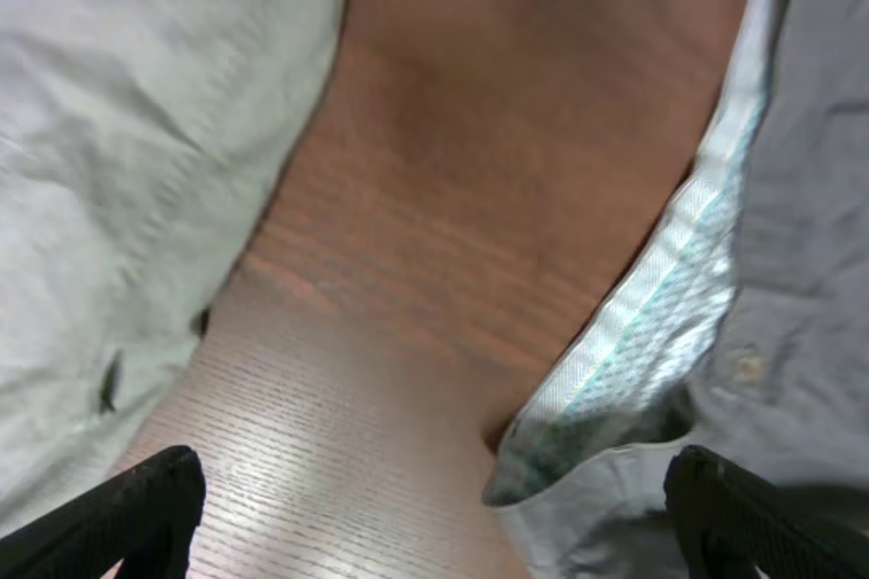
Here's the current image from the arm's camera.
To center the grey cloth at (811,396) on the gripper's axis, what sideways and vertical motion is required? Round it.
24 cm to the right; 14 cm down
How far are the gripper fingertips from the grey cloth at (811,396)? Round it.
34 cm
